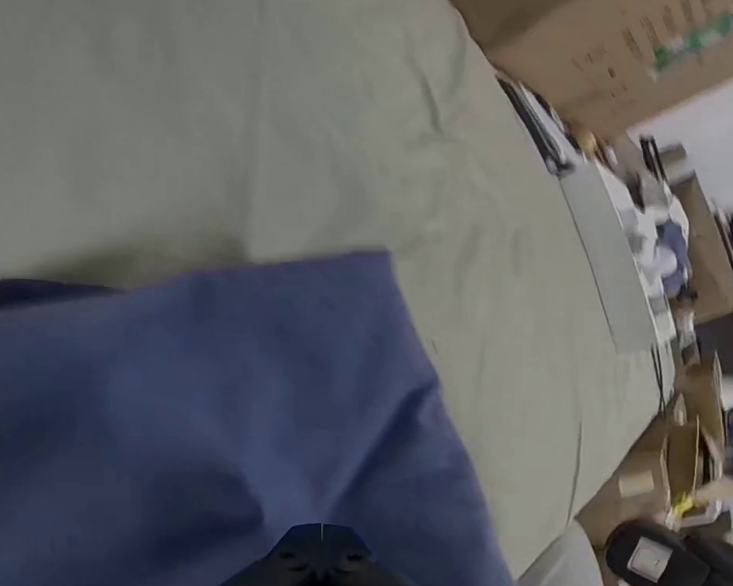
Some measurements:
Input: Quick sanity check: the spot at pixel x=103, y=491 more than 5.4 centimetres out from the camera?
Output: Yes
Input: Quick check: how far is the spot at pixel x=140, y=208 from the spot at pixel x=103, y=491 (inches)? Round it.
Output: 5 inches
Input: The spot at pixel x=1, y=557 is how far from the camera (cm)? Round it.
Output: 9 centimetres
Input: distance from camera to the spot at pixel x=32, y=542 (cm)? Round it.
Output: 10 centimetres
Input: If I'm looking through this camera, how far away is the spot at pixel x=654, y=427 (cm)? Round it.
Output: 107 centimetres
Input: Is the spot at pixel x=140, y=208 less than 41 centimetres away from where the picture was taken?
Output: Yes
